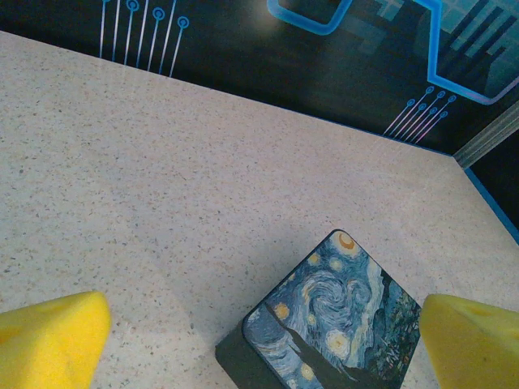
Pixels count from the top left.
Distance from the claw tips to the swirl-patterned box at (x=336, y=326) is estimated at 205 millimeters.
